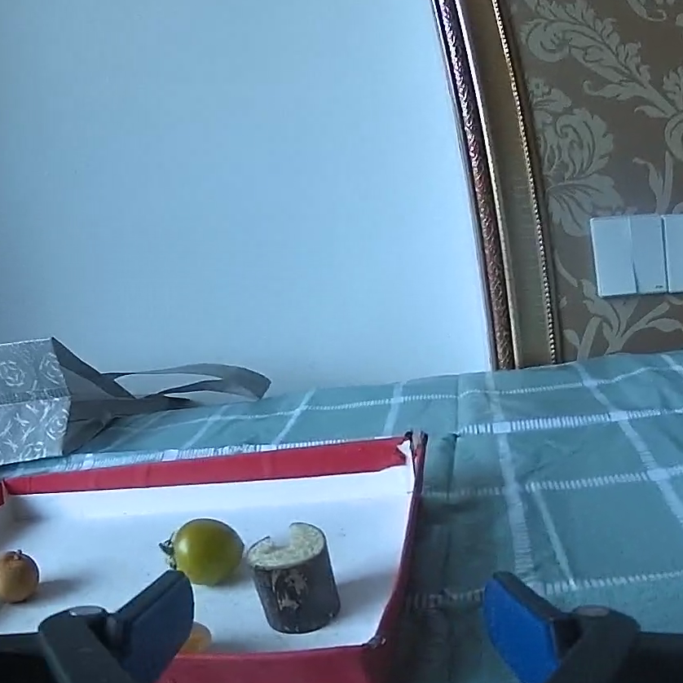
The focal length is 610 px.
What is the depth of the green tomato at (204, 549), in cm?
30.1
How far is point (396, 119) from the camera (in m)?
0.683
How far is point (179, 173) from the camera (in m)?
0.751
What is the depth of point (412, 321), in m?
0.763
